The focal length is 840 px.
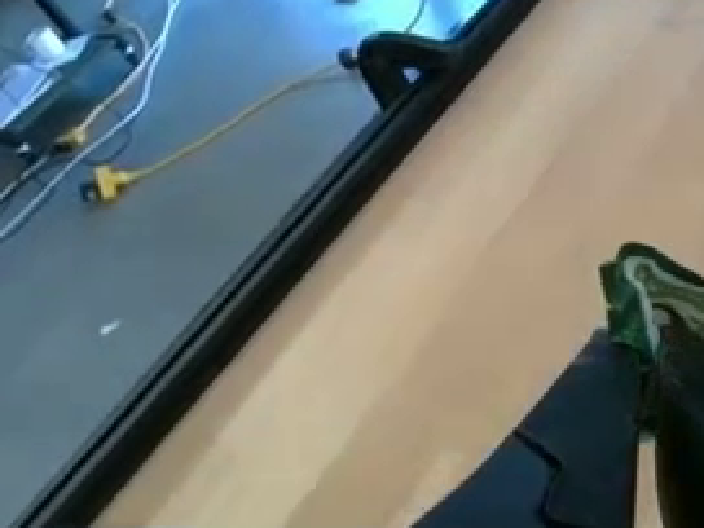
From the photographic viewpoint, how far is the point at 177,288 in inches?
82.62

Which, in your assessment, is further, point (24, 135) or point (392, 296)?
point (24, 135)

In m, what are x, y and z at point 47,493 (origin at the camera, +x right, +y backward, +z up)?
(-0.135, -0.430, -0.105)

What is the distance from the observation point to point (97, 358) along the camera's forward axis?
6.780 ft

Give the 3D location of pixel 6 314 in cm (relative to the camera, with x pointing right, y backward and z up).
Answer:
(-86.1, -239.9, -12.4)

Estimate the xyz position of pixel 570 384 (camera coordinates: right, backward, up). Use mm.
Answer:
(22, -84, -12)

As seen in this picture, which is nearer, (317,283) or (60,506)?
(60,506)

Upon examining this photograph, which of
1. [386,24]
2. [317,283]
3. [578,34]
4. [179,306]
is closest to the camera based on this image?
[317,283]

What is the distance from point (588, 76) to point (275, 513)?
0.292 meters

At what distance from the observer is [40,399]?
2068 mm

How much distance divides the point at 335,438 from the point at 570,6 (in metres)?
0.326

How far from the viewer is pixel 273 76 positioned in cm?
264.2

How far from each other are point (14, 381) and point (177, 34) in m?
1.552

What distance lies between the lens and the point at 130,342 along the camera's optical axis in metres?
2.043

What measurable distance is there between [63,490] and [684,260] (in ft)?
0.997

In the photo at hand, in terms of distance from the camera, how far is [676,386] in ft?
0.268

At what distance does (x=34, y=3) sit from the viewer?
352.4cm

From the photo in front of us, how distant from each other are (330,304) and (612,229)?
0.500 feet

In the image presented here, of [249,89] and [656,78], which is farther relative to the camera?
[249,89]

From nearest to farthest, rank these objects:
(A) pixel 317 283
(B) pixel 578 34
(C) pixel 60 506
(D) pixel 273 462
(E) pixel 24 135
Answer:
1. (D) pixel 273 462
2. (C) pixel 60 506
3. (A) pixel 317 283
4. (B) pixel 578 34
5. (E) pixel 24 135

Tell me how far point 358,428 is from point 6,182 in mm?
2845

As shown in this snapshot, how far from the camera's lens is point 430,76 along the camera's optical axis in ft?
1.709

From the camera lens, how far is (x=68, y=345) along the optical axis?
2.160 m
